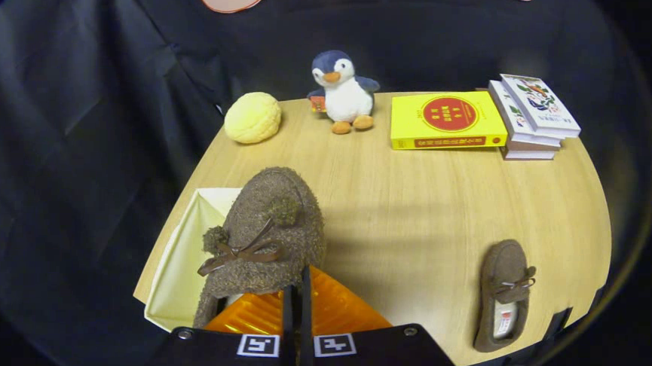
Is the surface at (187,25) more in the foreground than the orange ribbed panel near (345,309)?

No.

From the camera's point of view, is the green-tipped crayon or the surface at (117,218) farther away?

Can't see any green-tipped crayon.

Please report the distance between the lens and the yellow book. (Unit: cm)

Around 50.4 cm.

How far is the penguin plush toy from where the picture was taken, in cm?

Around 56.4 cm.

